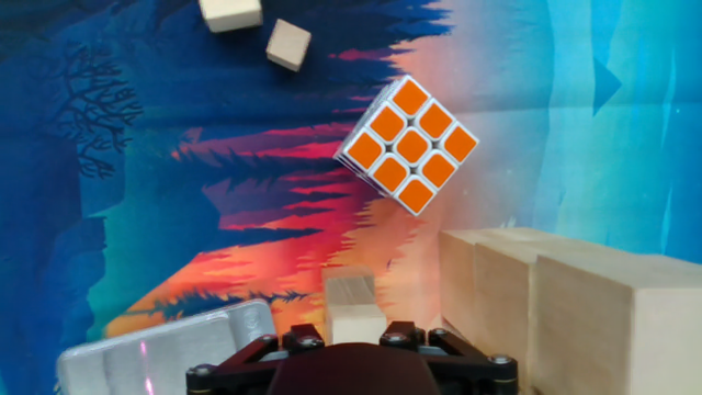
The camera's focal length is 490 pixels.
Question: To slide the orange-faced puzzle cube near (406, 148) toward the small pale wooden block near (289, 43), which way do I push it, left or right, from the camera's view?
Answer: Left

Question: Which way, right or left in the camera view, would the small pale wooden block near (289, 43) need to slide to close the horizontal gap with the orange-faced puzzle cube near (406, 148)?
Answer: Right

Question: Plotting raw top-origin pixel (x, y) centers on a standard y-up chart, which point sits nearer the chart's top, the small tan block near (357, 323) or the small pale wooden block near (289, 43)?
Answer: The small tan block

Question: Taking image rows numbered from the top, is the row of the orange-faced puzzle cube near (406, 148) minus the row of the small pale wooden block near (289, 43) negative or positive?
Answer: Positive

